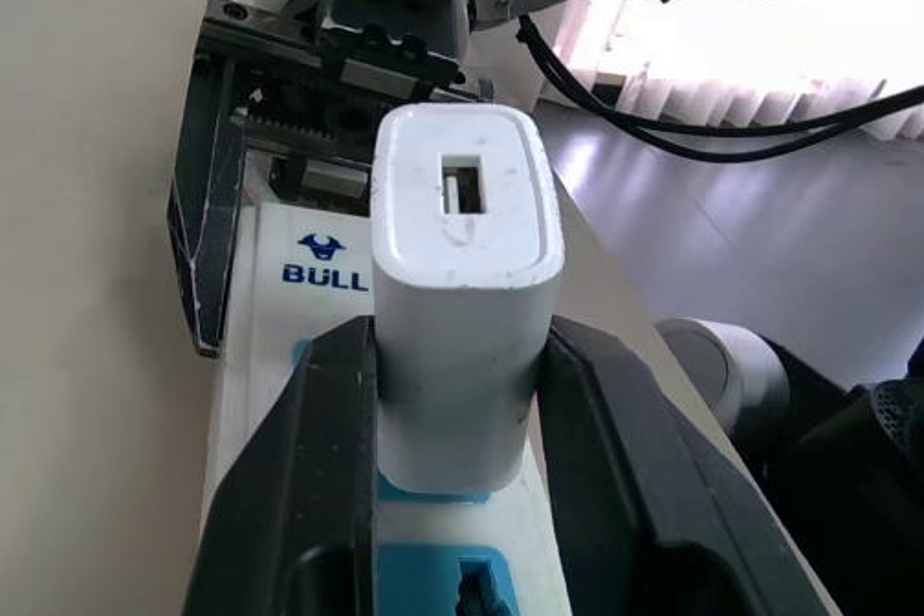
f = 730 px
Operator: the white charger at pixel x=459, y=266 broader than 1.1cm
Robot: yes
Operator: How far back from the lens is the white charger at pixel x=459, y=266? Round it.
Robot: 8cm
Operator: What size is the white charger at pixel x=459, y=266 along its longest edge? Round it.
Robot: 6cm
